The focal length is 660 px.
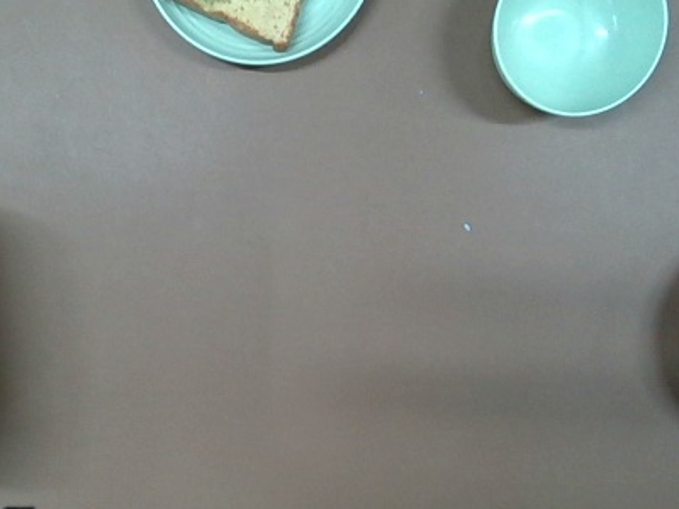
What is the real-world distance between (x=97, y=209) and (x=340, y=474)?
33.3cm

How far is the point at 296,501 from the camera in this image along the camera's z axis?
0.613 m

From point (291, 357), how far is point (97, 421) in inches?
7.66

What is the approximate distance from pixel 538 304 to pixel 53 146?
1.502 ft

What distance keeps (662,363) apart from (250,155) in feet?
1.378

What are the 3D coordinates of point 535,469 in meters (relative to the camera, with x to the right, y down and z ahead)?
(0.183, 0.202, 0.624)

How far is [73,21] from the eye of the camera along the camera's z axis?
562mm

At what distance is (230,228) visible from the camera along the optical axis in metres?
0.587

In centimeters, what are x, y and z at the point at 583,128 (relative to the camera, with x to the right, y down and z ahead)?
(20.9, -10.8, 60.1)

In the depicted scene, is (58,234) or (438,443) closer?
(58,234)

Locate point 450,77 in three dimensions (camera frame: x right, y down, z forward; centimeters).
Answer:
(9.4, -15.2, 59.0)

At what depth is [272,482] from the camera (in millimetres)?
610

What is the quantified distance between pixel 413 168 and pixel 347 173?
58mm

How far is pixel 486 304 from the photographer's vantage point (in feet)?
1.997

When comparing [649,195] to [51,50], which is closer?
[51,50]

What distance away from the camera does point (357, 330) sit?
1.976 ft

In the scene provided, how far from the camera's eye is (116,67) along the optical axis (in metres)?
0.568

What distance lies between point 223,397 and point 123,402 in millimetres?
95

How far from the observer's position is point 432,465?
618 millimetres

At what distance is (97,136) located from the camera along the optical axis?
57.2 cm
